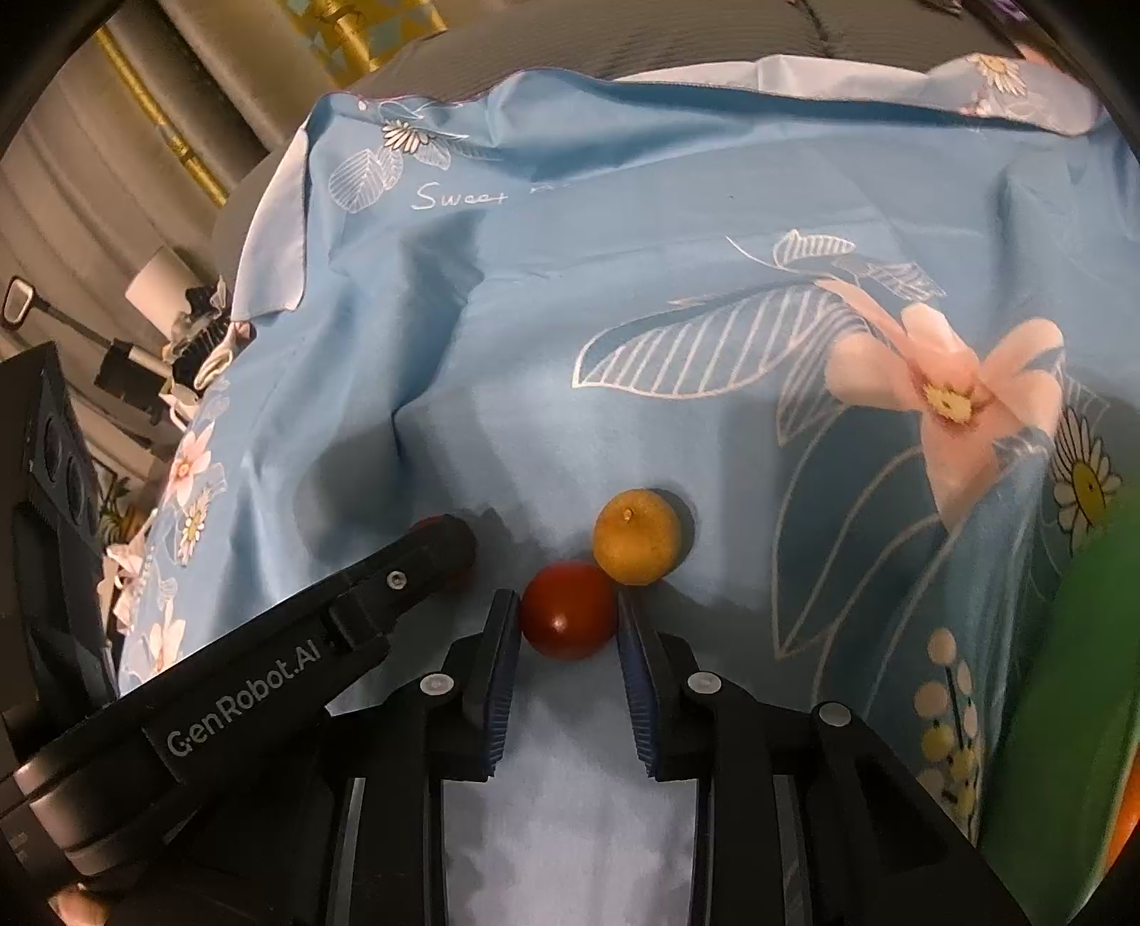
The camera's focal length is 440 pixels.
> Hey, can you tell me if the yellow fruit at (636, 536) is wider than 4 cm?
No.
> What camera-frame translation would place the yellow fruit at (636, 536) exactly where the red tomato at (568, 611) is (left/right, up/down, forward/back)? [centimeters] Positive means right and up and forward.
[-2, -2, 0]
